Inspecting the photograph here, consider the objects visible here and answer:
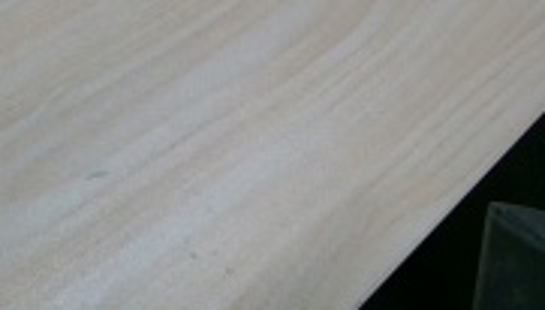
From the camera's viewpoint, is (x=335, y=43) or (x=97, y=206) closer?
(x=97, y=206)

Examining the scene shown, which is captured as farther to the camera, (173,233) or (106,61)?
(106,61)

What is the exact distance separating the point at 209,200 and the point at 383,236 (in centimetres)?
3.9

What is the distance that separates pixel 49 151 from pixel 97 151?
0.011 metres

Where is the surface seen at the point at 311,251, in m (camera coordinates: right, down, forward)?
(0.008, 0.021, 0.141)

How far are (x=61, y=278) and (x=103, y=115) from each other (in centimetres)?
4.1

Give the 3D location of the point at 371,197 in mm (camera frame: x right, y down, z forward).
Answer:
(22, 10, 153)

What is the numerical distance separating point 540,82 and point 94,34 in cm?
11.7

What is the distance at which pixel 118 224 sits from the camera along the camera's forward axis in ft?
0.440

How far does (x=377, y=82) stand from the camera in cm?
17.2

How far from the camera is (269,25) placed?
6.86 inches

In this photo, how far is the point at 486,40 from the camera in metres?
0.189

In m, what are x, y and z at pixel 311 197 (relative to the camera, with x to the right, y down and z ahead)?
(0.008, 0.010, 0.149)

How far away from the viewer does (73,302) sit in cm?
12.3

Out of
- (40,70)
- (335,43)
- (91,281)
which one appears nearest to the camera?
(91,281)

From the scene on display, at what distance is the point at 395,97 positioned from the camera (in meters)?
0.170

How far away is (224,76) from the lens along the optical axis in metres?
0.162

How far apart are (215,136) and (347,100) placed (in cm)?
3.6

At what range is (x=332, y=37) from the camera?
0.177 metres

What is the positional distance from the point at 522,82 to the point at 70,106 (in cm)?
11.7

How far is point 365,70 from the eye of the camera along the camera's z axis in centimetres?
17.3

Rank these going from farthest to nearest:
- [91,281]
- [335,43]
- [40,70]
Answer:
[335,43], [40,70], [91,281]

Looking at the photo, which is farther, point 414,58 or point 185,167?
point 414,58
